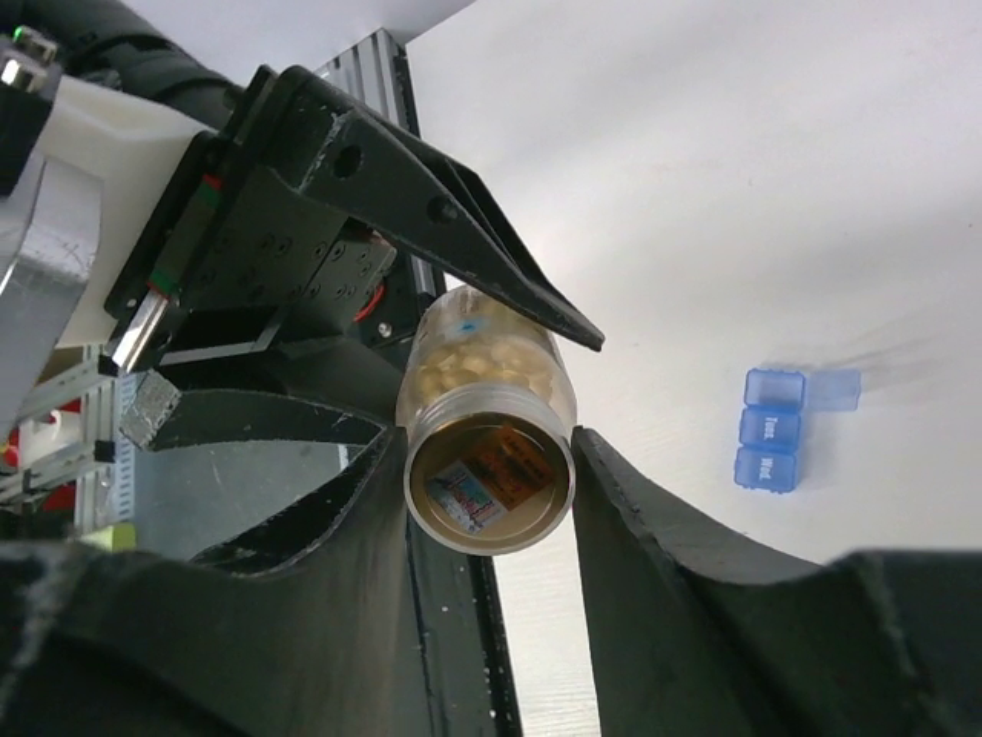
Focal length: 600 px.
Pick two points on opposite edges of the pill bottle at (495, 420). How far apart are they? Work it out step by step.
Real size ≈ 4.8 cm
Endpoints: (398, 419), (574, 422)
Apparent size = √((574 − 398)² + (422 − 419)²) = 176 px
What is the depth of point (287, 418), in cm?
17.0
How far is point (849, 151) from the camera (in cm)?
45.9
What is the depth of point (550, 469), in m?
0.137
